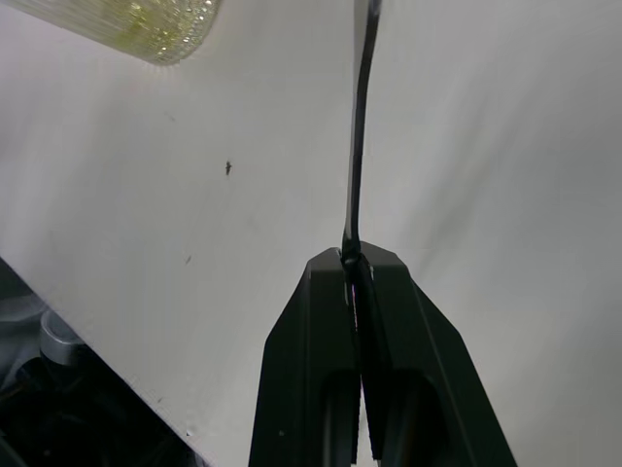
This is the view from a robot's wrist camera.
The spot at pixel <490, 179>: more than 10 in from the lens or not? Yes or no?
no
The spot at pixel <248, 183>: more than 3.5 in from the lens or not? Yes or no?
yes
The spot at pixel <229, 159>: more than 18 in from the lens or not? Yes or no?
no
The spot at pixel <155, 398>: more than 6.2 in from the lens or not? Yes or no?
yes
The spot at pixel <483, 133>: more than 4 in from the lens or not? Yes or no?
yes
